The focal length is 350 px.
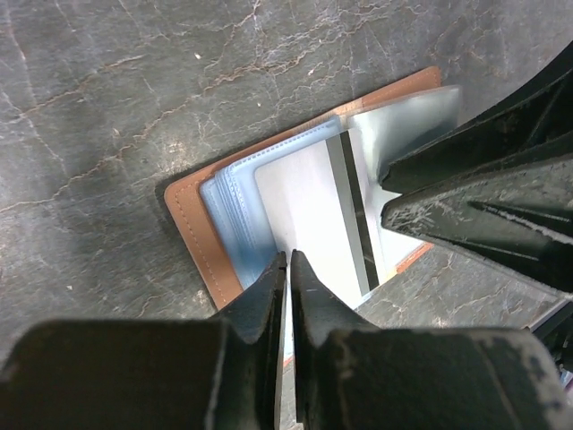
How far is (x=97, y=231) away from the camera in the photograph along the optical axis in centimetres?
11.9

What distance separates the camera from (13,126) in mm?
101

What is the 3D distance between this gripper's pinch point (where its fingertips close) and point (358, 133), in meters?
0.069

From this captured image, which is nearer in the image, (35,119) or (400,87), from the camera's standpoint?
(35,119)

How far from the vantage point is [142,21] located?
0.372 feet

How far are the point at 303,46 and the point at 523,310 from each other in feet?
1.098

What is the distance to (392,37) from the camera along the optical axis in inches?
6.81

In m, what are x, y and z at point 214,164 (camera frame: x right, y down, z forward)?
(-0.030, -0.020, 0.134)

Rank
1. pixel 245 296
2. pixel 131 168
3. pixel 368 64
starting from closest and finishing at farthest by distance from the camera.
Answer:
pixel 245 296 → pixel 131 168 → pixel 368 64

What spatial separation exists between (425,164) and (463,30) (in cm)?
9.4

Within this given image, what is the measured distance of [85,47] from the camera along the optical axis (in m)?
0.107

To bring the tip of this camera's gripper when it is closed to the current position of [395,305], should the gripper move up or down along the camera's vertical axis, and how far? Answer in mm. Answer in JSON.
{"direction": "down", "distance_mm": 37}

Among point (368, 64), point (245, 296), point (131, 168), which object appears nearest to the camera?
point (245, 296)

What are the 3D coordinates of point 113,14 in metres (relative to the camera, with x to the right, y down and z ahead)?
(-0.056, -0.063, 0.109)

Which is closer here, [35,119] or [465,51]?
[35,119]

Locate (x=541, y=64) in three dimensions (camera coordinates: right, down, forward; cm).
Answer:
(18.5, -11.3, 25.7)

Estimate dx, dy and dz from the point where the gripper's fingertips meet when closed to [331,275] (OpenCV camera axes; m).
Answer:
(0.021, 0.009, 0.022)

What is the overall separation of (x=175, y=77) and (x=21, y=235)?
7.1 centimetres

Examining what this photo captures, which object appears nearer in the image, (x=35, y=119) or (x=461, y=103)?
(x=35, y=119)

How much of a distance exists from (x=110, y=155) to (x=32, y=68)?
0.102 ft

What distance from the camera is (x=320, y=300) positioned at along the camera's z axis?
0.302 ft

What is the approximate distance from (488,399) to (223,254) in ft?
0.395

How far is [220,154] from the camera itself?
0.452 feet

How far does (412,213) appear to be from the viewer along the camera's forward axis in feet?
0.480

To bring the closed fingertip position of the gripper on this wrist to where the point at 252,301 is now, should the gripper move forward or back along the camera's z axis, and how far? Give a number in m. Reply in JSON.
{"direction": "back", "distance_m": 0.058}

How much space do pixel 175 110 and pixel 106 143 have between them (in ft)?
0.084

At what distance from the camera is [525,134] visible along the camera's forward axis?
0.508 ft
